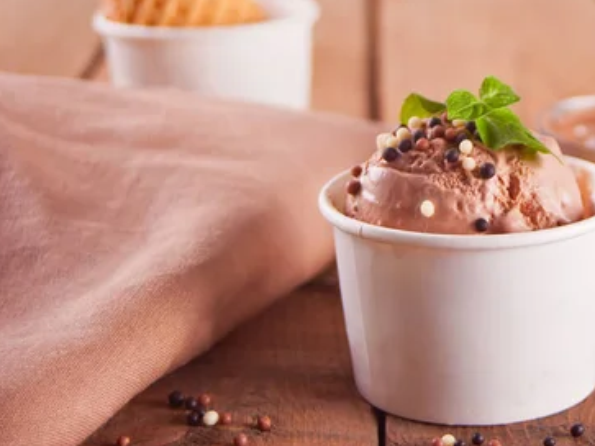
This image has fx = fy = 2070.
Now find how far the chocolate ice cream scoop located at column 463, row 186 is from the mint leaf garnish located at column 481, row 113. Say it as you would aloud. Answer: three centimetres
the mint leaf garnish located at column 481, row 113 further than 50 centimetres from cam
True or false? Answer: true
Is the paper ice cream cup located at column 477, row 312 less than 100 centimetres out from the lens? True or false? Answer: true
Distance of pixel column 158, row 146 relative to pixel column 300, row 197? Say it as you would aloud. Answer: five centimetres
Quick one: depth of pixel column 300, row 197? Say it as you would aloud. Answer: sixty-nine centimetres
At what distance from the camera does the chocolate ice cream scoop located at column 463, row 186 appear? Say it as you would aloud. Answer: sixty-one centimetres
